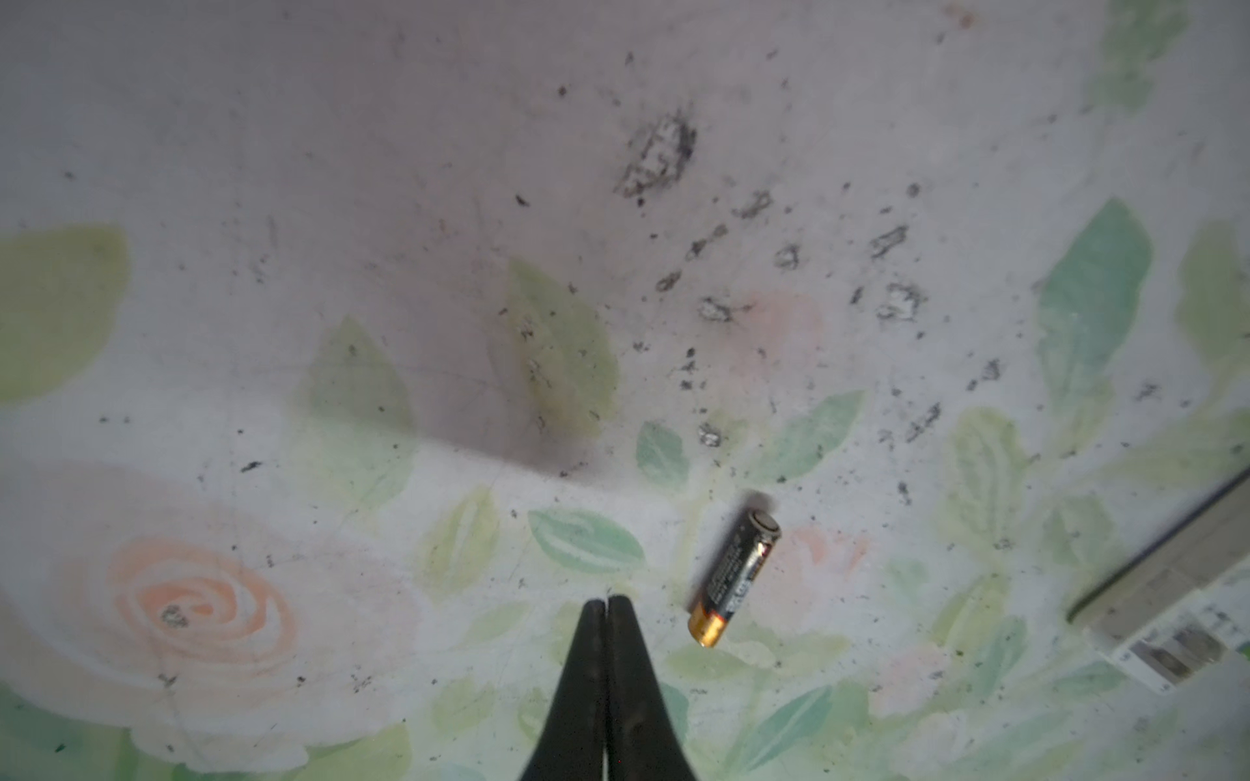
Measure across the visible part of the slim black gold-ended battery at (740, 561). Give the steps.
Actual size: about 4.4 cm
Endpoints: (695, 639), (768, 514)
Size in pixels = sqrt((768 - 695)^2 + (639 - 514)^2) = 145 px
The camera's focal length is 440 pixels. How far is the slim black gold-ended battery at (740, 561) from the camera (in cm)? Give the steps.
Distance = focal length * actual size / size in pixels = 440 * 4.4 / 145 = 13.4 cm
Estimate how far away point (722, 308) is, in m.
0.104
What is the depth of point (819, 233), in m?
0.100
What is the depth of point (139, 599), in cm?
11.5
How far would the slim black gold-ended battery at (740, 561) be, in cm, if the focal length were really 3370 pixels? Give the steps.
Distance = focal length * actual size / size in pixels = 3370 * 4.4 / 145 = 102.3 cm
